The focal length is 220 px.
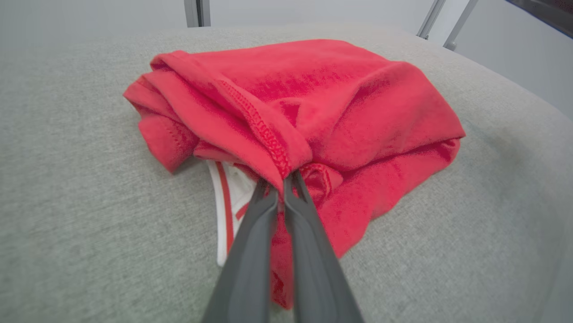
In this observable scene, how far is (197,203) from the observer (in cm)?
11.9

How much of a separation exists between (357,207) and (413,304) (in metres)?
0.05

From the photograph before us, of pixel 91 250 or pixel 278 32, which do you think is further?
pixel 278 32

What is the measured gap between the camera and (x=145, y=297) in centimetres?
9.0

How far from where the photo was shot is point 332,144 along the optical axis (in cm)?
12.1

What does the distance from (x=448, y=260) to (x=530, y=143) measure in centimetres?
23.0

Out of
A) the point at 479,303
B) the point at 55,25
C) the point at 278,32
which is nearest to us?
the point at 479,303

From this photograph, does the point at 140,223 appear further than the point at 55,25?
No

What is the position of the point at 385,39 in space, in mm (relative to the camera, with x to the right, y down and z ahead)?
(183, -221, 404)

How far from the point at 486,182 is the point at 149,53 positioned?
13.25 inches

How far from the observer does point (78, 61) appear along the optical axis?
0.19 m

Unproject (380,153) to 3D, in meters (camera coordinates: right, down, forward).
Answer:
(0.059, -0.002, 0.139)

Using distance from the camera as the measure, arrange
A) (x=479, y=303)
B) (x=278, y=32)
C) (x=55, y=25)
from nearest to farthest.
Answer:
(x=479, y=303) < (x=278, y=32) < (x=55, y=25)

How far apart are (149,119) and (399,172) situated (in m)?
0.16

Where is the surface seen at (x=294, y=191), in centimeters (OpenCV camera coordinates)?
(0.3, 1.4, 9.1)

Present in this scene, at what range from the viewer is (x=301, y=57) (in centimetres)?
15.9

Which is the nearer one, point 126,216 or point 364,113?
point 126,216

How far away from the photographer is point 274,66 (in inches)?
5.75

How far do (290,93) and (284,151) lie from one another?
0.188 feet

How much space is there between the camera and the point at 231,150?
9.8 centimetres

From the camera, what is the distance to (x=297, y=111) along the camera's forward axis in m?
0.13

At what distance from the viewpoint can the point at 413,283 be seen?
11.5cm
